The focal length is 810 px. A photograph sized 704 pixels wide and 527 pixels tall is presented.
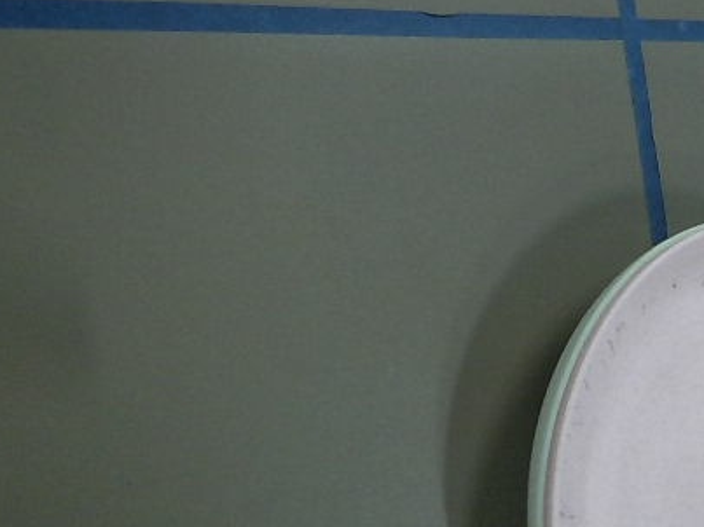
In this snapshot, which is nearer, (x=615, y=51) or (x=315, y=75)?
(x=315, y=75)

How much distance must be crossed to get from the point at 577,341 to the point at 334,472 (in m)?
0.094

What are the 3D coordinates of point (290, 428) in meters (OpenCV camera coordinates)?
(-0.020, 0.054, 0.273)

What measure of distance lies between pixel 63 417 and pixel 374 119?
0.469 feet

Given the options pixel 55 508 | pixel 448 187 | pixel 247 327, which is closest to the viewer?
pixel 55 508

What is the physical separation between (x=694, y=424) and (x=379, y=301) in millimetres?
134

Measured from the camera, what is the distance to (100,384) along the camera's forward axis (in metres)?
0.258

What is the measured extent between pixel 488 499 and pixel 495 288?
0.075 meters

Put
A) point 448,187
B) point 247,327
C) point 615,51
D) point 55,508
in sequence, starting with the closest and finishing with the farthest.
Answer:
point 55,508 < point 247,327 < point 448,187 < point 615,51

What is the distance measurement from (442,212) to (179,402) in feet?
0.371

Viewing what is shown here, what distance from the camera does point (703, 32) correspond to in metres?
0.347

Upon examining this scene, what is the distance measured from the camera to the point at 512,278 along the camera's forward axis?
0.994 ft

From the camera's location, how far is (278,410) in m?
0.272

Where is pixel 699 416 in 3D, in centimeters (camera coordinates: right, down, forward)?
(13.5, 5.9, 31.2)

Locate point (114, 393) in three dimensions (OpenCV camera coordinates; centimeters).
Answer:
(-7.3, 4.0, 25.9)

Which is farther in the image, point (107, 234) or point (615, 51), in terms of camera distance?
point (615, 51)

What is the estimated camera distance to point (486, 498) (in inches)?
11.34

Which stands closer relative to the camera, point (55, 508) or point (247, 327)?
point (55, 508)

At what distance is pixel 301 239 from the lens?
281 millimetres

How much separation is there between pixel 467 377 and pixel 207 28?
153 millimetres

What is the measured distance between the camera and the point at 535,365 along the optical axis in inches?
11.83

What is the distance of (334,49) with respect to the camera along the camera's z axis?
294 millimetres

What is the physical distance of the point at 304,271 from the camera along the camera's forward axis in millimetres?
280
